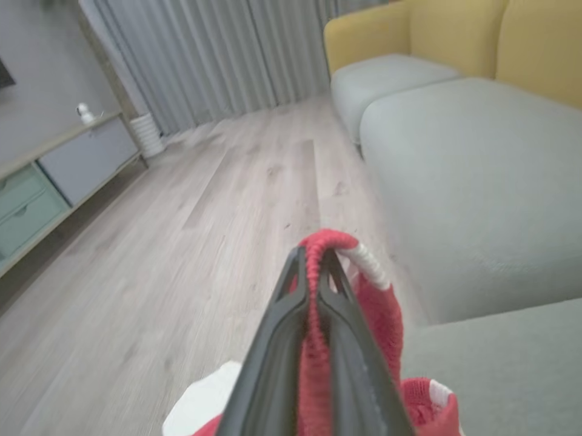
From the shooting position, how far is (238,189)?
5.942 ft

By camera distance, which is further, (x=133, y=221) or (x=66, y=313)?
(x=133, y=221)

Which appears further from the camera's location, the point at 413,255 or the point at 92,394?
the point at 92,394

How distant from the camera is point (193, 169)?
235.3cm

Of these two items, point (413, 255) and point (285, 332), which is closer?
point (285, 332)

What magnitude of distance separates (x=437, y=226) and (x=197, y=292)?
0.89 meters

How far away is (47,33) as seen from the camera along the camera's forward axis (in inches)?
93.12

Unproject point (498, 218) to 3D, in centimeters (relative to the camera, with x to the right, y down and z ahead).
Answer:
(37.3, 0.1, 50.5)

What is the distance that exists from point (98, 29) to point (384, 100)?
10.239ft

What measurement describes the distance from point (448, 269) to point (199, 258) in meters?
1.05

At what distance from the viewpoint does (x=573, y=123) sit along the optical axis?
26.95 inches

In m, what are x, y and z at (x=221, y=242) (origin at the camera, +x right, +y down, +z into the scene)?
(-0.311, 0.113, 1.366)

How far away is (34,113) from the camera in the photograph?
214.6cm

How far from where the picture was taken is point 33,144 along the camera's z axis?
6.866 feet

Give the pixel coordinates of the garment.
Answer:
(377, 309)

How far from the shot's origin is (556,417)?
0.24 meters

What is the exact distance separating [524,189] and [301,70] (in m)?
3.17

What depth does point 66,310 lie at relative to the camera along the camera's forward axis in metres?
1.27
